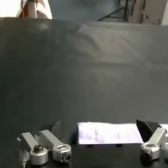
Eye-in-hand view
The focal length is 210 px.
From this vantage point, how far off is the surface at column 66, row 95?
Answer:
Looks like 34.3 cm.
hey which is further back, the surface at column 133, row 19 or the surface at column 96, row 20
Answer:
The surface at column 96, row 20 is further away.
Give me the depth of the surface at column 76, row 94.
Answer:
The surface at column 76, row 94 sits about 34.5 cm away.
am i right that the surface at column 50, row 112 is further from camera than the surface at column 4, row 41
(yes/no)
Answer:
no
What depth would a depth sensor at the camera report for the surface at column 122, row 138?
Answer:
I'd say 27.7 cm.
